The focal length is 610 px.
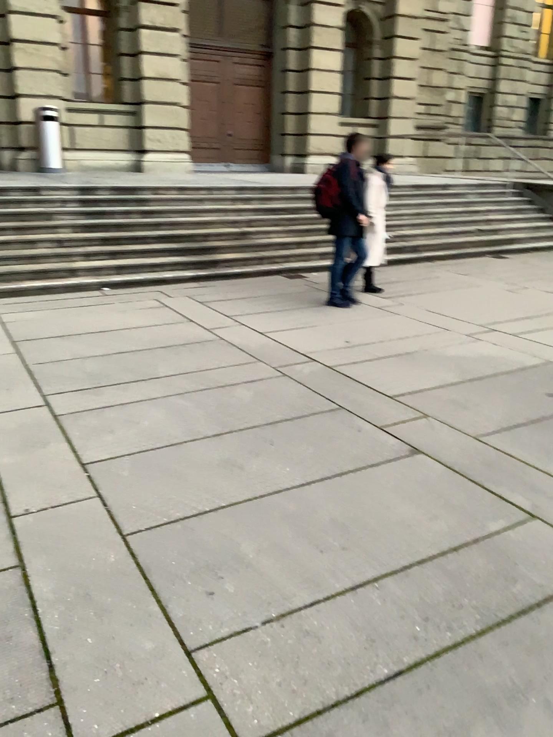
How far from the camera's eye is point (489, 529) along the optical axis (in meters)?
2.64

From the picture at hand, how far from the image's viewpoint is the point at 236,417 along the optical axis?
12.4ft

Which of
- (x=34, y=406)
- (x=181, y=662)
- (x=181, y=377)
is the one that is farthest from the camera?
(x=181, y=377)

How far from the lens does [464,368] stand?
473 cm

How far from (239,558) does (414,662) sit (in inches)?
31.0

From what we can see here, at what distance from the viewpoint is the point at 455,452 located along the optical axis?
11.0 ft

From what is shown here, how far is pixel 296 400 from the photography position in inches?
160

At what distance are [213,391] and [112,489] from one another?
54.0 inches

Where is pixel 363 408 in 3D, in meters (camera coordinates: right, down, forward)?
(0.57, 0.31, 3.95)

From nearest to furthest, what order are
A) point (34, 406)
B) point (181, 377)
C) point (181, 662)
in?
1. point (181, 662)
2. point (34, 406)
3. point (181, 377)

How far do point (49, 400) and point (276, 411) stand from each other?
1504 millimetres

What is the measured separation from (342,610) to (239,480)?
1.01 m

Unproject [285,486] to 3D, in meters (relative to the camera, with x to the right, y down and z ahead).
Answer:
(0.05, 0.62, 2.99)

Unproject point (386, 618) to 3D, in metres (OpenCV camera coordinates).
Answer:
(0.38, 0.90, 2.12)

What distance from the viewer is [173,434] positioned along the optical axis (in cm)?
352

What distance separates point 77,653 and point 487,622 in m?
1.37

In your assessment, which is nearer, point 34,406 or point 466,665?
point 466,665

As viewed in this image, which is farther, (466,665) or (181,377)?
(181,377)

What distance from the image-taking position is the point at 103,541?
2520mm

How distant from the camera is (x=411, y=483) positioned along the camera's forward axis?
302 centimetres

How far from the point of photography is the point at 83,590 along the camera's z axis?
223 centimetres

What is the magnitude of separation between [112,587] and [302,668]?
2.54 ft
